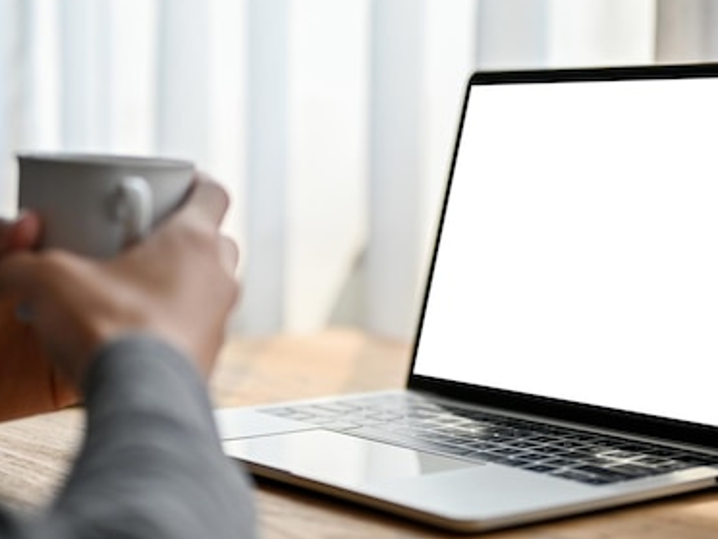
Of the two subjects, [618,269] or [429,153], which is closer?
[618,269]

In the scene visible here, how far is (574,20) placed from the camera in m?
1.49

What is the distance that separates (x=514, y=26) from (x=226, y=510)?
112cm

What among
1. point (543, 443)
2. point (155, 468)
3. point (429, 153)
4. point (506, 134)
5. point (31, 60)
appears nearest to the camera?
point (155, 468)

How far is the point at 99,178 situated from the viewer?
0.72 metres

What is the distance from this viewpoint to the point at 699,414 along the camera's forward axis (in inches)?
36.4

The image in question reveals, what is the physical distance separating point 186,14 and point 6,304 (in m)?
1.15

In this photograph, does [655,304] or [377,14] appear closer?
[655,304]

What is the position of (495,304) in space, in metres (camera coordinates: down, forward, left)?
(0.03, 1.10, -0.10)

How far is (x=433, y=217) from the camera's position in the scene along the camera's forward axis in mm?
1684

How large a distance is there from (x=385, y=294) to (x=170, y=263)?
107cm

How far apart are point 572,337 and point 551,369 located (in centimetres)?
3

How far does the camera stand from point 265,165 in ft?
6.20

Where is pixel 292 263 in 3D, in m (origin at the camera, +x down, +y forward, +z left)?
(-0.01, 1.87, 0.09)

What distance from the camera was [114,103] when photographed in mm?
2039

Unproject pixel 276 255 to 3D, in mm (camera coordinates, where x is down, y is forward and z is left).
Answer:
(-18, 1878, 107)

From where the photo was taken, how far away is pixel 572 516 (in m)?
0.79

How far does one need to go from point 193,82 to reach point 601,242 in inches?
40.4

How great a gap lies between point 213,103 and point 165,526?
1.48 meters

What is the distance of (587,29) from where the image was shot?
1.48 m

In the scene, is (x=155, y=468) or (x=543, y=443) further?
(x=543, y=443)

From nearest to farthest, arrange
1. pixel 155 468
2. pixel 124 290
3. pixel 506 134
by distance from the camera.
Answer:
1. pixel 155 468
2. pixel 124 290
3. pixel 506 134

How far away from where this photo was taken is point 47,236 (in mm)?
739
